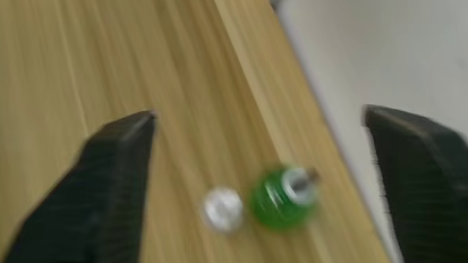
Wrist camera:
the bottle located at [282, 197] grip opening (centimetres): 4.8
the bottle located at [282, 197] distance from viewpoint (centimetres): 30.4
